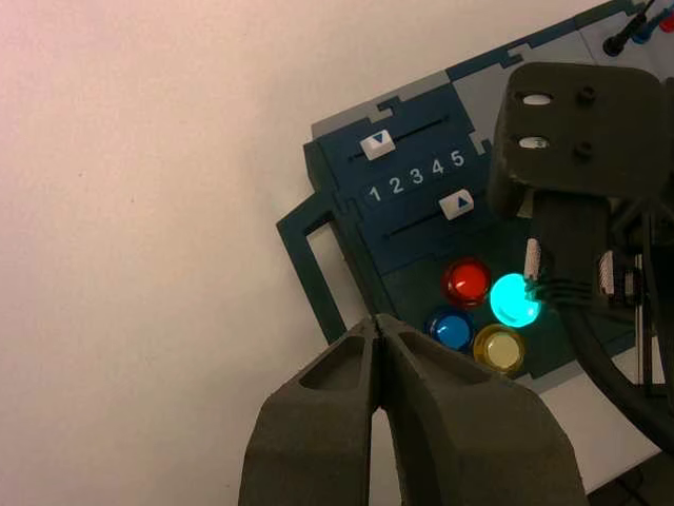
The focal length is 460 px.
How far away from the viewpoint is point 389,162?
0.30m

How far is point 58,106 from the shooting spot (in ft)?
1.28

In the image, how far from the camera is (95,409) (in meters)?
0.36

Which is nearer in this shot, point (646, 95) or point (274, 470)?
point (274, 470)

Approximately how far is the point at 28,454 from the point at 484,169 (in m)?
0.41

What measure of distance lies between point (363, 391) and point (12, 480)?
402mm

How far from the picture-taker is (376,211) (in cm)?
29.5

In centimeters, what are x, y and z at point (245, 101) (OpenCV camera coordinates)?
(-7.8, -12.9, 39.2)

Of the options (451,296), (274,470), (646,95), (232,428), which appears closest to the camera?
(274,470)

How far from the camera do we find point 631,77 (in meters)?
0.14

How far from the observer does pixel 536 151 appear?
0.449ft

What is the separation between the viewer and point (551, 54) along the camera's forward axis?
12.17 inches

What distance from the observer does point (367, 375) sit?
9.4cm

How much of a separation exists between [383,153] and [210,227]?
16.6cm

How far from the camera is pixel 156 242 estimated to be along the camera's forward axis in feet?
1.24

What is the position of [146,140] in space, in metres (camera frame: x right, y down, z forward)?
(-0.160, -0.095, 0.387)

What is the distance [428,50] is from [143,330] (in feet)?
1.11

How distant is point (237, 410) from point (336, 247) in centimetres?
15.2

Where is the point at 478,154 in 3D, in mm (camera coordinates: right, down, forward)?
(94, -65, 301)

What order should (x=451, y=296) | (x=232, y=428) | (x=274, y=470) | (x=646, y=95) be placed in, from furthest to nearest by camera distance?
(x=232, y=428)
(x=451, y=296)
(x=646, y=95)
(x=274, y=470)

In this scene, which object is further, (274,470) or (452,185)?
(452,185)

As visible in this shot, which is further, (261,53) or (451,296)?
(261,53)
